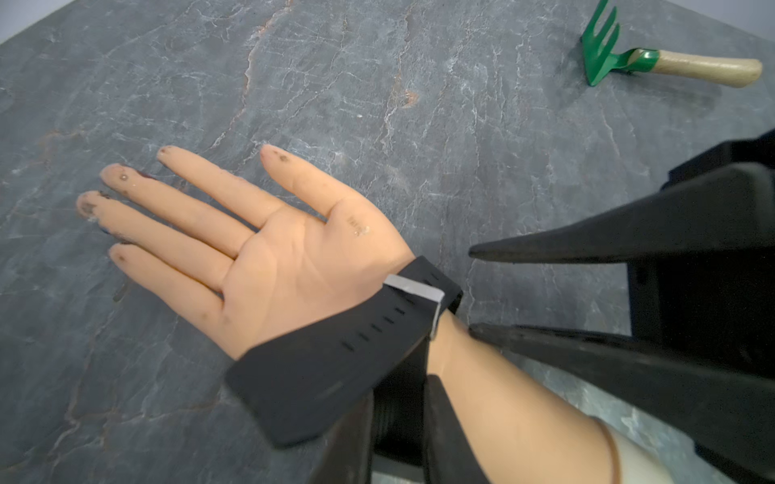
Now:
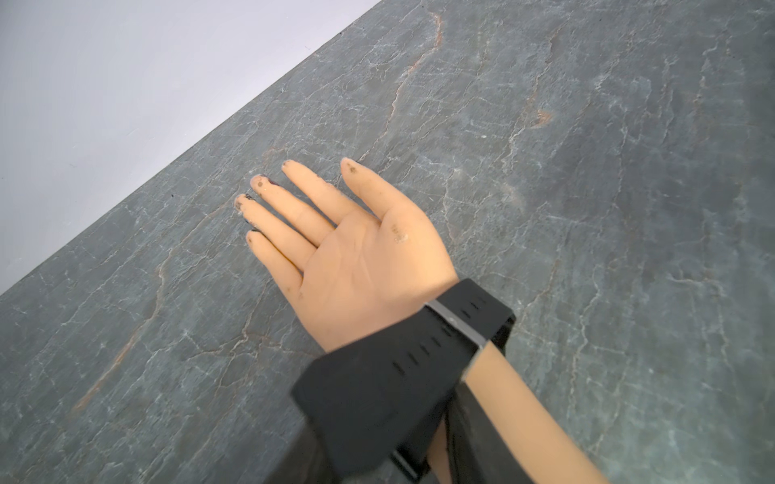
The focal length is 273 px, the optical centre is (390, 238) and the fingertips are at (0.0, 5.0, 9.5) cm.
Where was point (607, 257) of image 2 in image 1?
[477, 224]
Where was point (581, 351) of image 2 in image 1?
[470, 308]
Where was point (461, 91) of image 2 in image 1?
[327, 64]
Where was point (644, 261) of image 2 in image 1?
[502, 223]
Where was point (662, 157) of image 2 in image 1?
[502, 135]
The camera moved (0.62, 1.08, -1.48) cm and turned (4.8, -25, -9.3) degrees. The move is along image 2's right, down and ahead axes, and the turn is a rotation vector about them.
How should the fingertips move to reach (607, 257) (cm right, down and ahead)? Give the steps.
In image 1: (477, 224)
Lens distortion: small
Corrected for the turn = (477, 224) rotated by (-4.8, 25, 9.3) degrees = (641, 277)
Disparity in x = 641 − 607 = 34 px
Pixels from centre = 641 − 390 = 251 px
Depth = (focal length × move right − pixels from centre × move ahead) / disparity = (273 × 0.62 − 251 × (-1.48)) / 34 = (169.26 − (-371.48)) / 34 = 540.74 / 34 = 15.9 cm
Right of the camera = (x − centre x) × depth / focal length = (607 − 390) × 15.9 / 273 = 12.6 cm
Down from the camera = (y − centre y) × depth / focal length = (257 − 238) × 15.9 / 273 = 1.1 cm
From the fingertips = (right, down, depth) − fingertips = (12.6, 1.1, 15.9) − (0.0, 5.0, 9.5) = (12.6, -3.9, 6.4) cm
Would closing now pinch that exact spot? no
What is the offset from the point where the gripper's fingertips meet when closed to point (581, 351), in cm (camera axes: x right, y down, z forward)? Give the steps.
In image 1: (470, 308)
Lens distortion: small
Corrected for the turn = (470, 308) rotated by (-4.8, 25, 9.3) degrees = (615, 383)
Disparity in x = 615 − 581 = 34 px
Pixels from centre = 615 − 390 = 225 px
Depth = (focal length × move right − pixels from centre × move ahead) / disparity = (273 × 0.62 − 225 × (-1.48)) / 34 = (169.26 − (-333)) / 34 = 502.26 / 34 = 14.8 cm
Right of the camera ≈ 10.3 cm
Down from the camera ≈ 5.7 cm
From the fingertips = (right, down, depth) − fingertips = (10.3, 5.7, 14.8) − (0.0, 5.0, 9.5) = (10.3, 0.7, 5.3) cm
Would closing now pinch that exact spot? no
